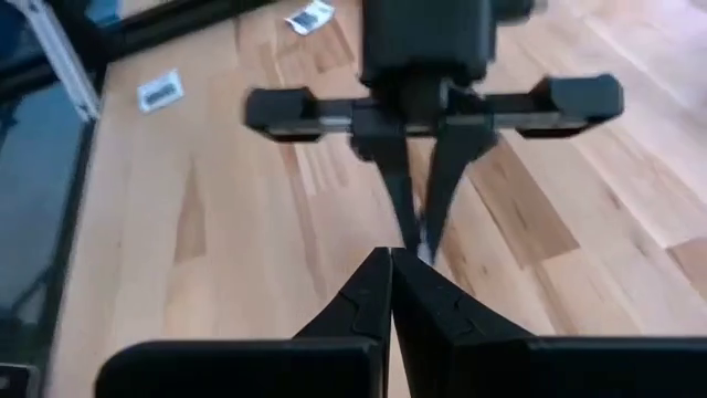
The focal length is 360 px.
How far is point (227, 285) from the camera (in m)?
0.279
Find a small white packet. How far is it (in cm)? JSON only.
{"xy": [160, 92], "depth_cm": 42.9}
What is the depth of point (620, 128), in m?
0.280
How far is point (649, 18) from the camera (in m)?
0.333
